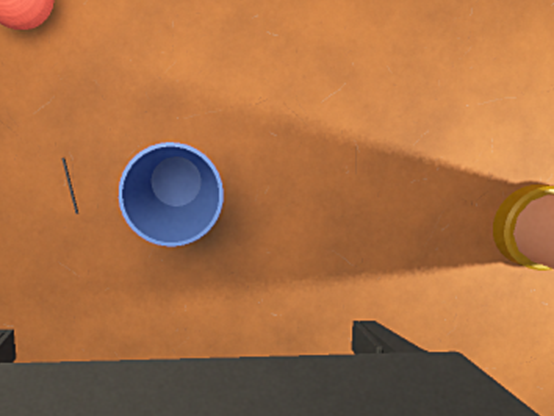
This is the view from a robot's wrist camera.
Is the point at (546, 16) nearer the camera than the point at (10, 224) is?

No

What's the z-distance of the cup at (171, 194) from the camera? Report lengths in cm.

It's roughly 42.6 centimetres from the lens.

Estimate the distance from the camera to the point at (377, 244). Report lengths in cm.

I'd estimate 48.6 centimetres.

